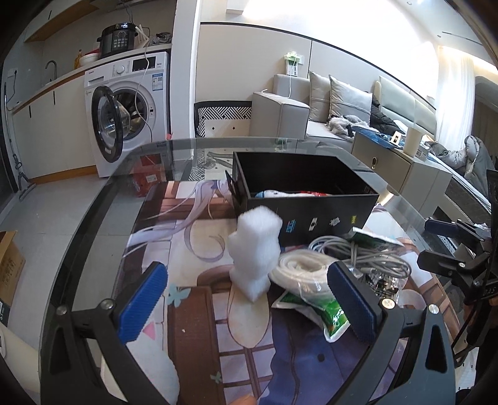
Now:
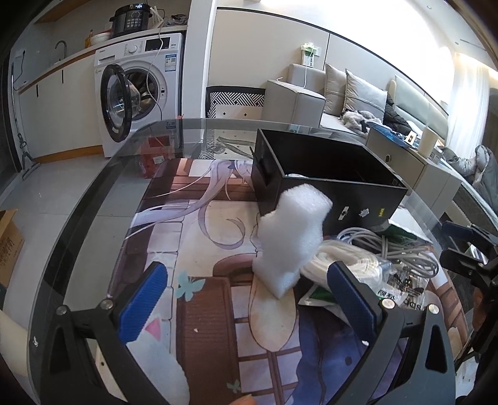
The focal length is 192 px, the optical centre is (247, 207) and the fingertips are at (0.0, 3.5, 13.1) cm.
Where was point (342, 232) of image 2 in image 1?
[314, 241]
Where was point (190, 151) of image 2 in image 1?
[181, 169]
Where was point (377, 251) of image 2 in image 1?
[347, 256]
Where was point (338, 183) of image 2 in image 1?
[305, 198]
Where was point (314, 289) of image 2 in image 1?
[285, 294]
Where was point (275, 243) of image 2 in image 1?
[240, 256]
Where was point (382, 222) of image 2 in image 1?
[349, 229]
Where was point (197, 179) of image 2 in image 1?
[183, 200]
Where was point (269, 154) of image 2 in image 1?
[241, 177]
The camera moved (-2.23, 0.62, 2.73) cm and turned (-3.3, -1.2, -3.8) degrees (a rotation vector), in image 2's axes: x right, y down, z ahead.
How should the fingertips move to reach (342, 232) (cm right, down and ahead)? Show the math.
Same point in image 1: (314, 241)
Lens distortion: too large to triangulate
Estimated depth ≈ 19.2 cm
Right of the camera ≈ 10.4 cm
Down from the camera ≈ 2.8 cm
From the fingertips = (right, down, depth) − fingertips = (10.4, 2.8, 19.2) − (0.0, 3.5, 13.1) = (10.4, -0.7, 6.1) cm
Would the fingertips close on that exact spot? no
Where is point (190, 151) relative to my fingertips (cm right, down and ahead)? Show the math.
Same point in image 1: (181, 169)
Lens distortion: small
Corrected for the turn = (181, 169) rotated by (3.3, 1.2, 3.8) degrees = (188, 153)
Parallax in x = 188 − 190 = -2 px, too small to triangulate
Estimated depth ≈ 32.7 cm
Right of the camera ≈ -10.5 cm
Down from the camera ≈ -10.0 cm
From the fingertips = (right, down, depth) − fingertips = (-10.5, -10.0, 32.7) − (0.0, 3.5, 13.1) = (-10.5, -13.5, 19.6) cm
Would the fingertips close on that exact spot? no
